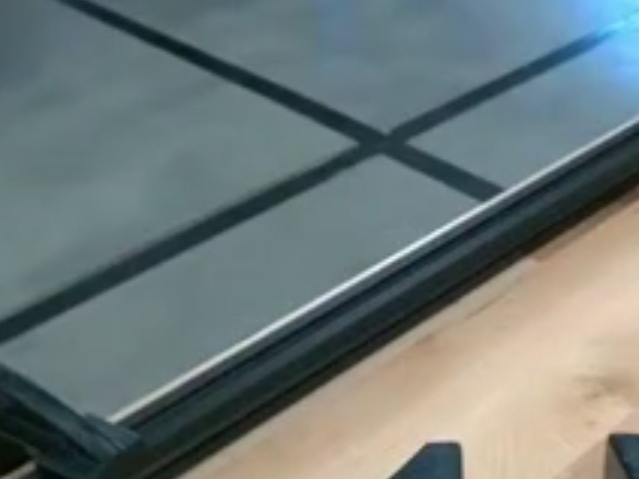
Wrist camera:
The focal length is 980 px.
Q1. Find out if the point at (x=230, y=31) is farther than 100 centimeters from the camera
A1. yes

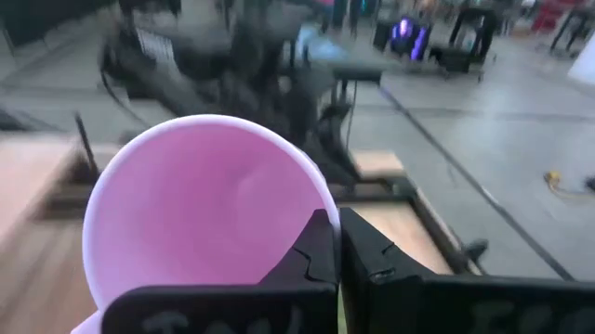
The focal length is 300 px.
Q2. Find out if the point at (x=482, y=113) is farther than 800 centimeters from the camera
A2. no

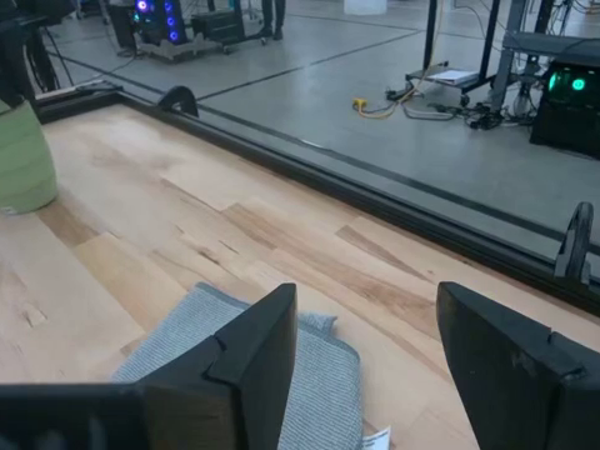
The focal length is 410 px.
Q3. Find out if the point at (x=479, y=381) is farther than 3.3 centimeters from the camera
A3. yes

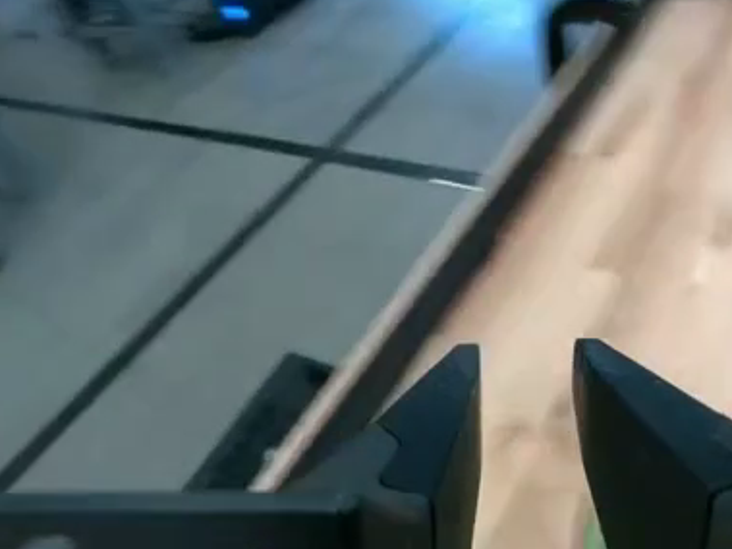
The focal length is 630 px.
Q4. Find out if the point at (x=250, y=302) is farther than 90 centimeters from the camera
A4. yes

